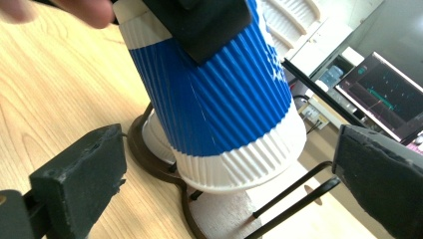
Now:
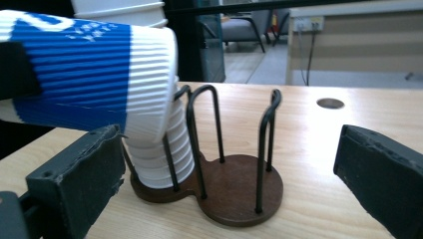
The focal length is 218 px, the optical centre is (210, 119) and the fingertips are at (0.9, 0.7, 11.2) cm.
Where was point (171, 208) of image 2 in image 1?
[154, 183]
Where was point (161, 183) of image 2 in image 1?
[159, 153]
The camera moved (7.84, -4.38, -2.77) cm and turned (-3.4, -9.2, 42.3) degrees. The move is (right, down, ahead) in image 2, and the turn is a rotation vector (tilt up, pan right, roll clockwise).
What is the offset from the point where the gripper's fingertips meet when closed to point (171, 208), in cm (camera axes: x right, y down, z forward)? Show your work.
In image 1: (154, 183)
Lens distortion: small
Without the rotation = (154, 183) rotated by (3.4, 9.2, -42.3) degrees = (239, 178)
Parallax in x = 239 - 171 = 68 px
Pixels from centre = 239 - 210 = 29 px
Depth = (focal length × move right - pixels from centre × move ahead) / parallax = (218 × 7.84 - 29 × (-2.77)) / 68 = (1709.12 - (-80.33)) / 68 = 1789.45 / 68 = 26.3 cm
Right of the camera ≈ -4.8 cm
Down from the camera ≈ 10.9 cm
From the fingertips = (right, down, depth) - fingertips = (-4.8, 10.9, 26.3) - (0.9, 0.7, 11.2) = (-5.7, 10.2, 15.1) cm
If I closed now, would that point be between the fingertips? no
